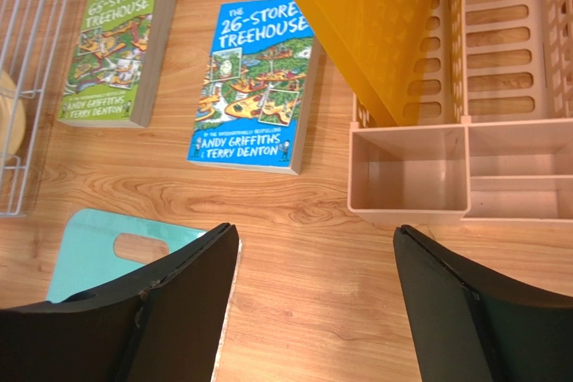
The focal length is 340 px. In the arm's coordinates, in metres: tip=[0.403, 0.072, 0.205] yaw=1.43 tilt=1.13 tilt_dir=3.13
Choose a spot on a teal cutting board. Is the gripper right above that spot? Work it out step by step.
Teal cutting board: pixel (88, 266)
Spot straight below the gripper: (368, 251)
Offset right in the image ≈ -0.346 m
Offset up in the image ≈ -0.014 m
Image right, in the arm's axes = (cos(yaw), sin(yaw)) = (cos(1.43), sin(1.43)) = (0.140, 0.990)
Image up, in the arm's axes = (-sin(yaw), cos(yaw)) = (-0.990, 0.140)
Move = offset right × image right + offset up × image up = -0.346 × (0.140, 0.990) + (-0.014) × (-0.990, 0.140) = (-0.035, -0.344) m
Goal = tip + move = (0.403, 0.072) + (-0.035, -0.344) = (0.368, -0.272) m
Distance to move = √((-0.035)² + (-0.344)²) = 0.346 m
Lined up (within 0.02 m)? 0.346 ≥ 0.02, so no
